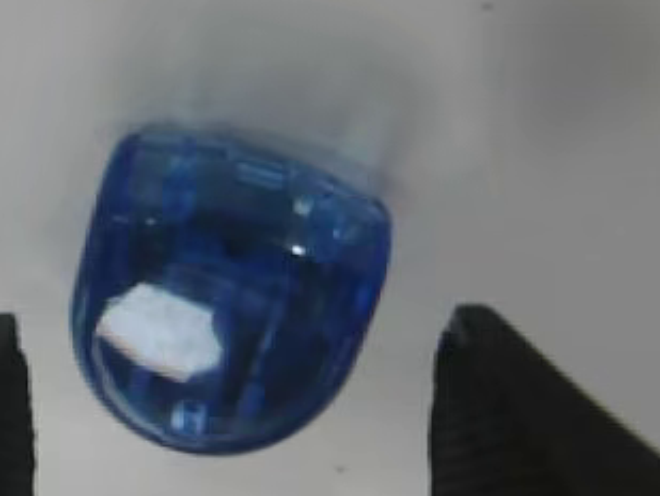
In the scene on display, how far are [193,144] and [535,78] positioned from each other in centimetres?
4.4

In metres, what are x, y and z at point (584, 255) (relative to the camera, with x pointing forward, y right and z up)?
(0.150, 0.035, -0.001)

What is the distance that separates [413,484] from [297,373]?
0.047 meters

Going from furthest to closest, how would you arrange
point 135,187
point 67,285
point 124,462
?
point 124,462, point 67,285, point 135,187

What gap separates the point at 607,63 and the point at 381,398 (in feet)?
0.205

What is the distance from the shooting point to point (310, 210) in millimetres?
134

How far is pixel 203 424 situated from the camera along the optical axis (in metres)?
0.141

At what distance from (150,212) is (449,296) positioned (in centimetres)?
4.9

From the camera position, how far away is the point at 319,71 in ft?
0.441

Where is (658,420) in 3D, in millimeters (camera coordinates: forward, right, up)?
(166, 49, -25)

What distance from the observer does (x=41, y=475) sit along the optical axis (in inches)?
7.04

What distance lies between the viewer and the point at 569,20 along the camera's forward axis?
0.427 ft

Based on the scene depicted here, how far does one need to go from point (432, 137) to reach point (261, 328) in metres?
0.034

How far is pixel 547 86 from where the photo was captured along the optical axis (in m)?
0.135

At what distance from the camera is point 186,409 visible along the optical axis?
0.141 meters

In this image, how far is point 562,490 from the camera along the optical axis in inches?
3.38

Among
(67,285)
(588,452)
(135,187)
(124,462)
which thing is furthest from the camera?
(124,462)

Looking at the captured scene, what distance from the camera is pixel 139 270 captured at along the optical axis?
0.428 ft

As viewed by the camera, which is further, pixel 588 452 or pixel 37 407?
pixel 37 407

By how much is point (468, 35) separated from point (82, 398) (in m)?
0.085

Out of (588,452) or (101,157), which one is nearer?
(588,452)

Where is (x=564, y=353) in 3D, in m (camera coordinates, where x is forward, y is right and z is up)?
(0.160, 0.034, -0.015)
